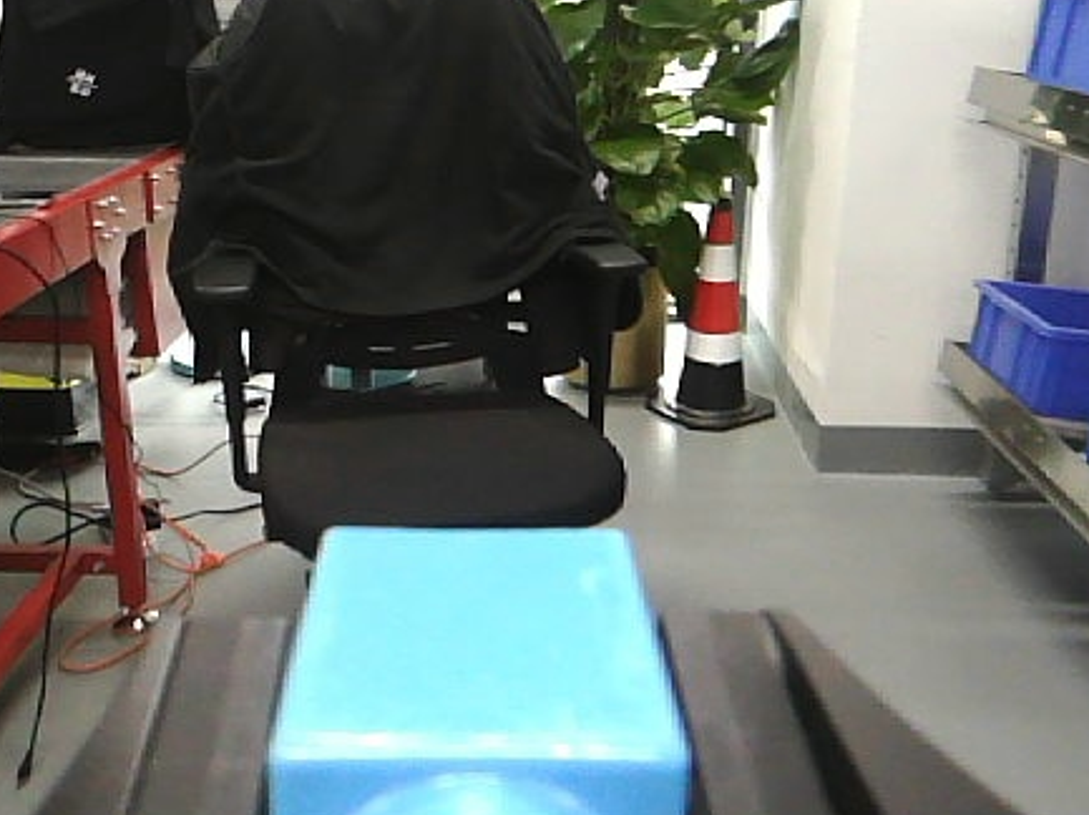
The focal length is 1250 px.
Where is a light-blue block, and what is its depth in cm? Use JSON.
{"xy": [474, 735], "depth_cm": 8.4}
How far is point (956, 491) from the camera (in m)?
2.75
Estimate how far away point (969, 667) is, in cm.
212.6
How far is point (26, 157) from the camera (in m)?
2.23
